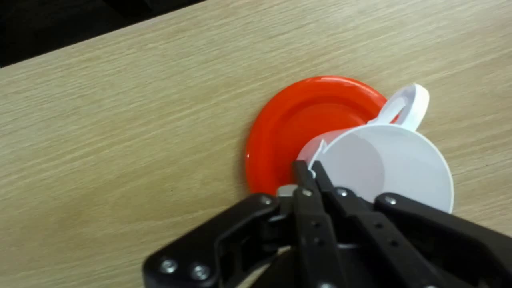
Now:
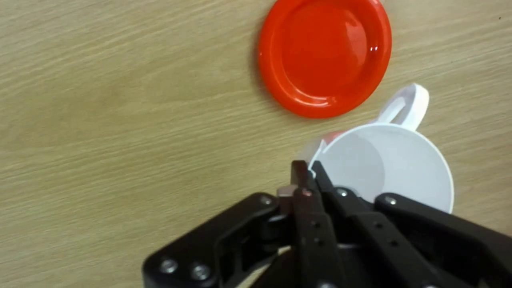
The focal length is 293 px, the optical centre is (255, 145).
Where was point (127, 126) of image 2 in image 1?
[86, 252]
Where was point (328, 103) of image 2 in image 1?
hidden
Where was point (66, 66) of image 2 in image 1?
[17, 185]
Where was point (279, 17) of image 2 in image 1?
[264, 124]
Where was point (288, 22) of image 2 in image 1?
[276, 129]
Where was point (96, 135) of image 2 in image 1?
[48, 264]
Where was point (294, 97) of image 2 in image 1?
hidden
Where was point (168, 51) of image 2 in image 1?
[136, 165]
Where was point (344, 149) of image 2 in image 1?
moved
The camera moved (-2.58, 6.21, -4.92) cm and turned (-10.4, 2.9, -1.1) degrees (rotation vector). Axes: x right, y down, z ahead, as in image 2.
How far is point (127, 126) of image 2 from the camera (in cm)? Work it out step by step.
In image 1: (86, 252)
Lens distortion: small
Corrected for the turn = (86, 252) rotated by (10.4, -2.9, 1.1) degrees = (73, 194)
Shift in y = 194 - 126 = 68 px
Pixels from centre = 194 - 145 = 49 px
Depth = (focal length × move down - pixels from centre × move ahead) / shift = (293 × 6.21 - 49 × (-4.92)) / 68 = (1819.53 - (-241.08)) / 68 = 2060.61 / 68 = 30.3 cm
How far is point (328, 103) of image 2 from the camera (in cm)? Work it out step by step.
In image 1: hidden, so can't triangulate
Depth by eye ≈ 31.0 cm
